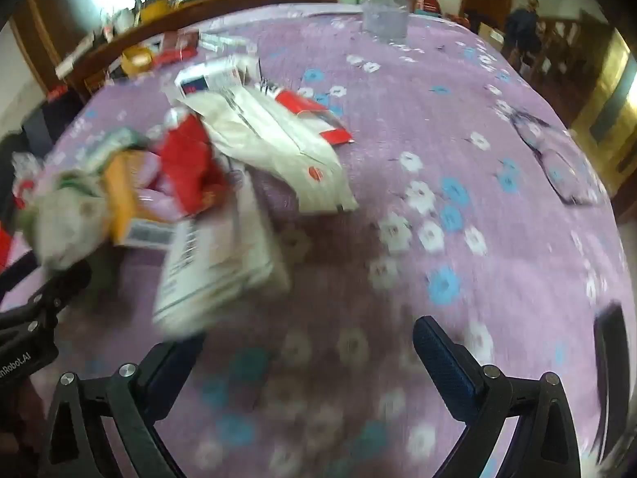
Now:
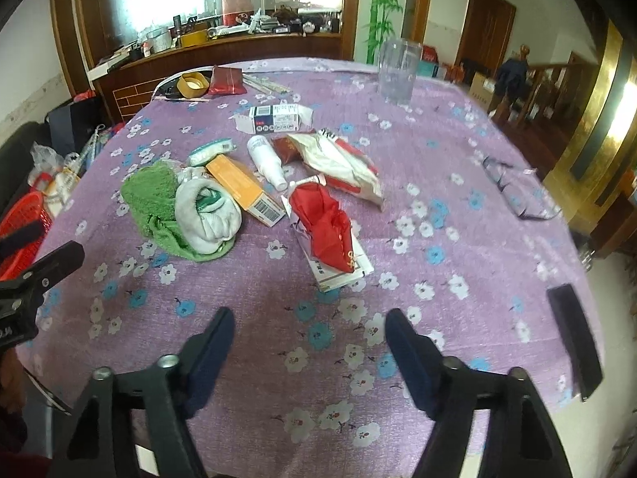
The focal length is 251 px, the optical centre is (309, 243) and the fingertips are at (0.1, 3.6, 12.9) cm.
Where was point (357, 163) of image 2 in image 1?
[302, 131]
